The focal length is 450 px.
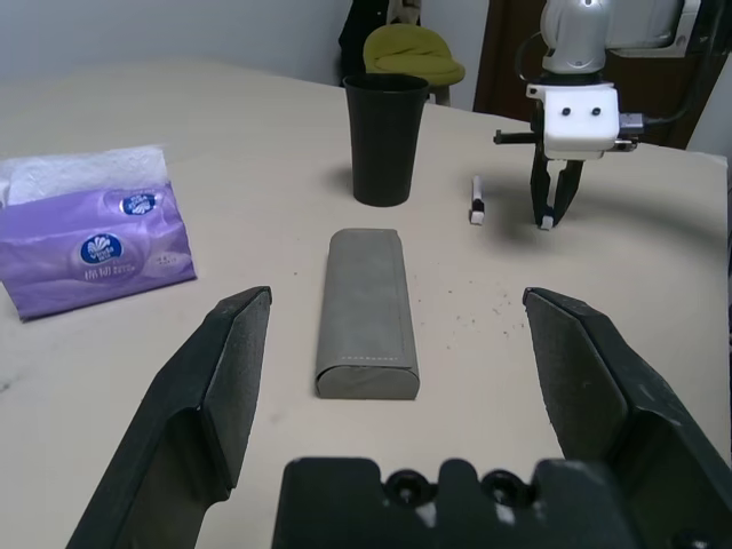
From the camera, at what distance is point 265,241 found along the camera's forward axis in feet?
1.32

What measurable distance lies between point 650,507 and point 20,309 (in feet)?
1.18

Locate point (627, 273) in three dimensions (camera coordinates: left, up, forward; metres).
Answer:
(-0.220, 0.002, 0.375)

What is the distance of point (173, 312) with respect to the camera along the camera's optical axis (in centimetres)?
32.0

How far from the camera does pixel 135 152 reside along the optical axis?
0.33 meters

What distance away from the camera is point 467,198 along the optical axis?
0.49m

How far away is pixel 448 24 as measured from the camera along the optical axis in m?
2.22

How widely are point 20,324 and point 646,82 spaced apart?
2.29 m

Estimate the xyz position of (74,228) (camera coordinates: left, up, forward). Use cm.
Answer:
(19.3, 3.2, 29.5)

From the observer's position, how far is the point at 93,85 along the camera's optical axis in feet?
2.87

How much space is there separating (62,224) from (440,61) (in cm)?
181.3

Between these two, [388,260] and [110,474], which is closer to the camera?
[110,474]

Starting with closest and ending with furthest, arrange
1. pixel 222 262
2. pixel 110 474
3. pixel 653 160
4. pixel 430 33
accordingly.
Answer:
1. pixel 110 474
2. pixel 222 262
3. pixel 653 160
4. pixel 430 33

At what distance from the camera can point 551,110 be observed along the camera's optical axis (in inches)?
12.45

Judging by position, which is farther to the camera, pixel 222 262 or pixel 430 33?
pixel 430 33

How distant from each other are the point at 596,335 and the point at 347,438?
0.17m

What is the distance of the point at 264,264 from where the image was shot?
374 millimetres

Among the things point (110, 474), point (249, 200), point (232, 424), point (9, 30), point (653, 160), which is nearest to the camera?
point (110, 474)

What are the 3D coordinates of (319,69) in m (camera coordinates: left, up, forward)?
(0.237, 1.067, 2.292)

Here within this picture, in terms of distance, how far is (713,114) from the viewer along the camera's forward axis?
1856 mm

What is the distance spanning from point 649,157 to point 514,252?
1.216 ft

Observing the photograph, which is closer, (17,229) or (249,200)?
(17,229)

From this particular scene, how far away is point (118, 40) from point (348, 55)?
1206 millimetres
